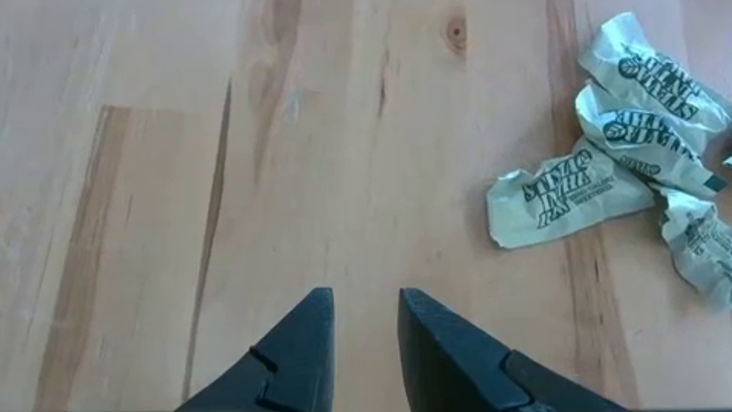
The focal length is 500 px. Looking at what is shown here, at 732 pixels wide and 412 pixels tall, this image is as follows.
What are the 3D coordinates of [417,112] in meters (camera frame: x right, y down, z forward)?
(0.018, -0.034, 0.184)

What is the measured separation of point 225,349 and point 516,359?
0.100m

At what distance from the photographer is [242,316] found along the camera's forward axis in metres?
0.152

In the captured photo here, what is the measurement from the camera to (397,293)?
16.1 cm

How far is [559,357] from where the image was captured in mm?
159

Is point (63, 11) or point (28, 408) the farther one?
point (63, 11)

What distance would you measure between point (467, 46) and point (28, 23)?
0.166 m

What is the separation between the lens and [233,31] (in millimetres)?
188

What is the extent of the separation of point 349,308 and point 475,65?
4.09 inches

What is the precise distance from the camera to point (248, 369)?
67 mm

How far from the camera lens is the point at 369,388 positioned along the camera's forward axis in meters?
0.149

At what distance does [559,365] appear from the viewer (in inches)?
6.25

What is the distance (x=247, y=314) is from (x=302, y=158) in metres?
0.056

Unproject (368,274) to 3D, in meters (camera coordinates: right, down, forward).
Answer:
(0.000, 0.022, 0.162)

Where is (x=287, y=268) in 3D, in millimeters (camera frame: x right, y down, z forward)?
(-26, 20, 159)

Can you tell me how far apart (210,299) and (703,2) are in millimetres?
226

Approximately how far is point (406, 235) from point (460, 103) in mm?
55

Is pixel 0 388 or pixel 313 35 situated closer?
pixel 0 388

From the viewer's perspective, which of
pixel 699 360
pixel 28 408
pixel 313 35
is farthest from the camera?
pixel 313 35

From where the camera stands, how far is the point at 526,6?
20.6cm

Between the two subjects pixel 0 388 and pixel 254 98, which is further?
pixel 254 98

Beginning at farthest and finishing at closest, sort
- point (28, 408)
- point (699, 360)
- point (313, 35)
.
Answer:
1. point (313, 35)
2. point (699, 360)
3. point (28, 408)

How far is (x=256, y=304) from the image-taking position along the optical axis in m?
0.154
